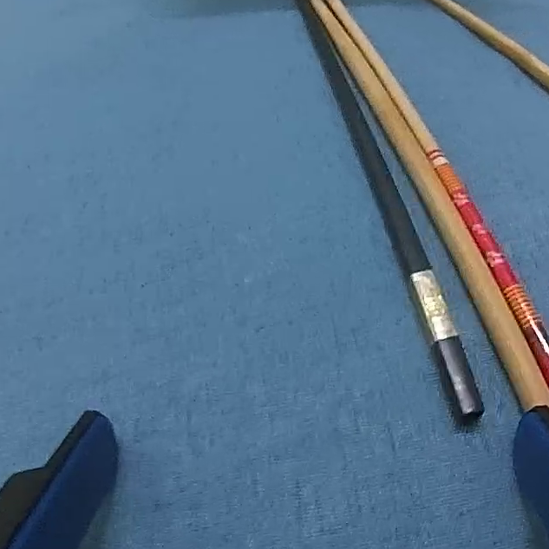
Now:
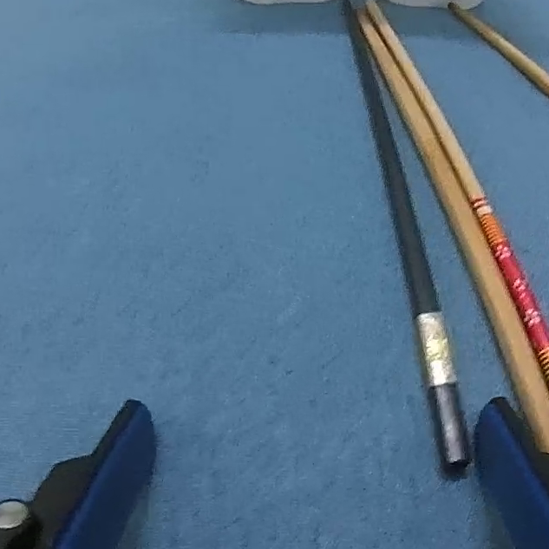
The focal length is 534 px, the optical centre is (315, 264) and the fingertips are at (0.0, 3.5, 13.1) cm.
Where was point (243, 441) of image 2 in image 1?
[218, 401]
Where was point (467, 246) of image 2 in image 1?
[428, 197]
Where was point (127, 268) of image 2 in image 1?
[98, 250]
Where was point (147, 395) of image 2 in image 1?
[124, 364]
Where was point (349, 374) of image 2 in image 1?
[320, 327]
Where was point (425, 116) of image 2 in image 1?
[377, 79]
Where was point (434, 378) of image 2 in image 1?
[436, 334]
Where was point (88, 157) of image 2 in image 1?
[54, 150]
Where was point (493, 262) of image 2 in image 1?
[454, 209]
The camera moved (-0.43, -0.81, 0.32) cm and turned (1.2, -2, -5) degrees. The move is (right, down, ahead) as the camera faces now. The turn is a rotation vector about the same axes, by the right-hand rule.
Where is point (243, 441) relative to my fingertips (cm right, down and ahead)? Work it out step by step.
Match in image 1: (218, 401)
Lens distortion: too large to triangulate
Depth by eye ≈ 11.8 cm
Right of the camera ≈ -1.7 cm
Down from the camera ≈ 4.1 cm
Offset = (right, down, depth) - fingertips = (-1.7, 4.1, 11.8) - (0.0, 3.5, 13.1) = (-1.7, 0.6, -1.3) cm
Between the fingers? yes
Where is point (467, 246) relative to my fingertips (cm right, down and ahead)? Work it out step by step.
Match in image 1: (428, 197)
Lens distortion: small
With the camera's turn undone = (428, 197) rotated by (-1.2, 2, 5) degrees = (452, 219)
Shift in y = 219 - 246 = -27 px
Pixels from centre = 219 - 264 = -45 px
Depth = (focal length × move down - pixels from centre × move ahead) / shift = (534 × (-0.81) - (-45) × 0.32) / (-27) = (-432.54 - (-14.4)) / (-27) = -418.14 / (-27) = 15.5 cm
Right of the camera = (x - centre x) × depth / focal length = (467 - 315) × 15.5 / 534 = 4.4 cm
Down from the camera = (y - centre y) × depth / focal length = (246 - 264) × 15.5 / 534 = -0.5 cm
Offset = (right, down, depth) - fingertips = (4.4, -0.5, 15.5) - (0.0, 3.5, 13.1) = (4.4, -4.0, 2.4) cm
Between the fingers? no
